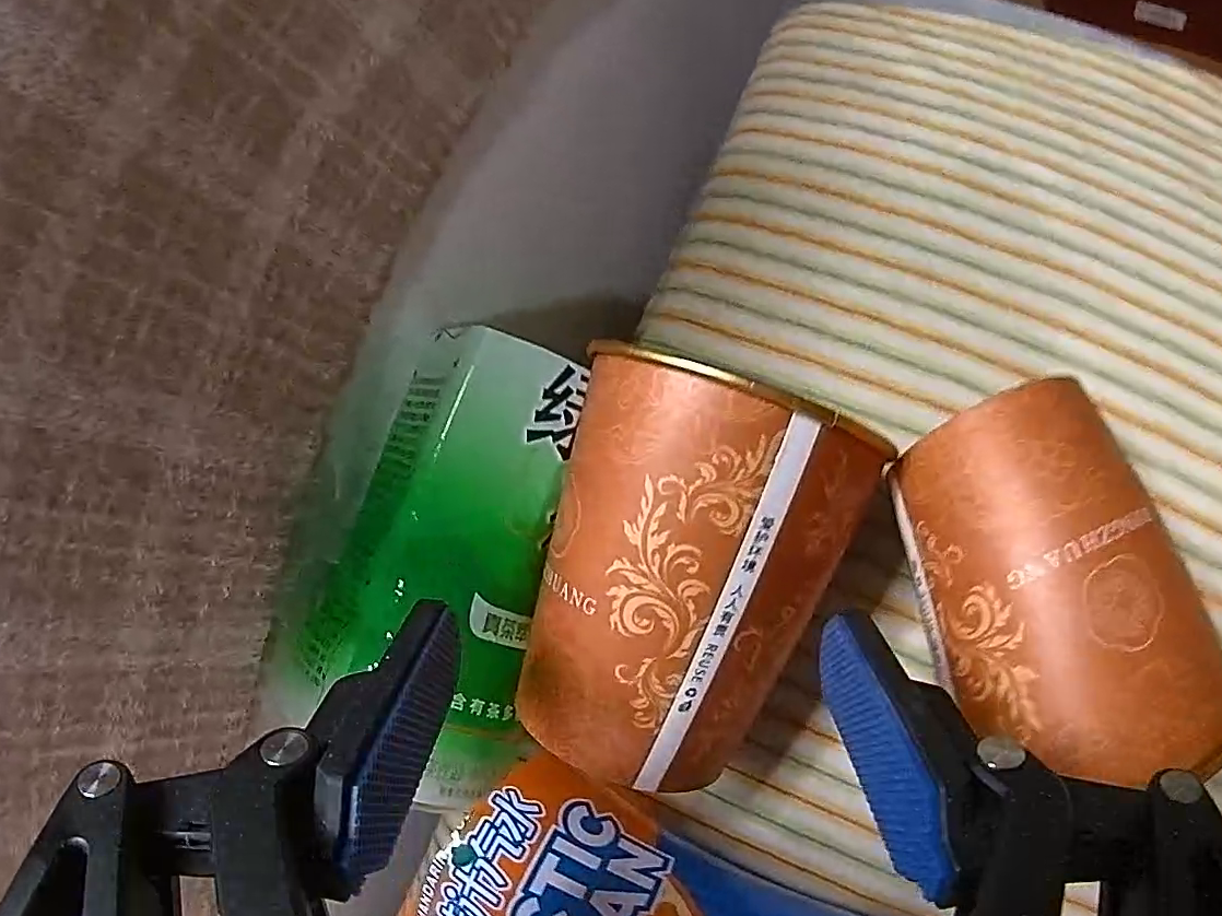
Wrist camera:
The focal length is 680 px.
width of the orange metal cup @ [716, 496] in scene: 2.0in.
